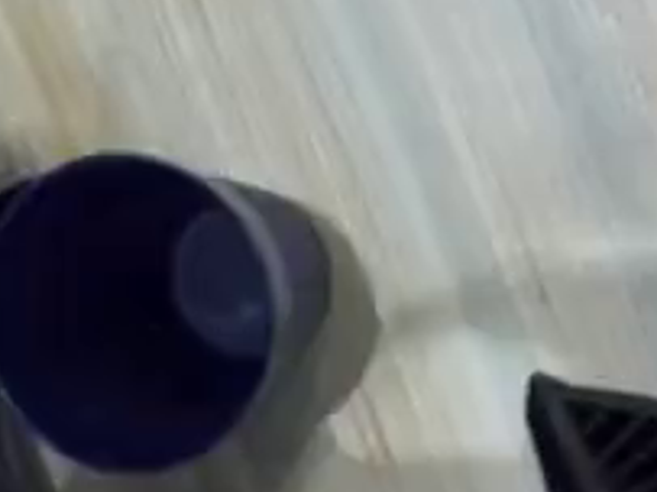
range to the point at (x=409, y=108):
35.9 centimetres
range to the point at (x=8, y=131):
39.1 centimetres
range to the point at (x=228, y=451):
37.9 centimetres
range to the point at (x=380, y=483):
36.8 centimetres
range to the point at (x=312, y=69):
36.5 centimetres
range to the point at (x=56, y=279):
30.9 centimetres
